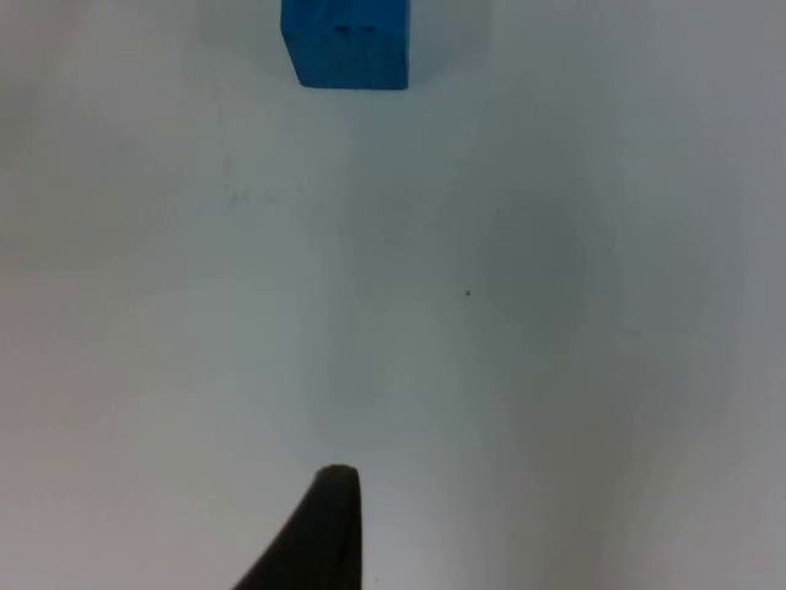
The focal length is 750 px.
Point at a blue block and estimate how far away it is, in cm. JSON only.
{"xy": [344, 44], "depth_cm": 30.4}
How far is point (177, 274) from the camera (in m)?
0.337
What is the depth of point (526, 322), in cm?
32.6
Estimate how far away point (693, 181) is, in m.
0.333
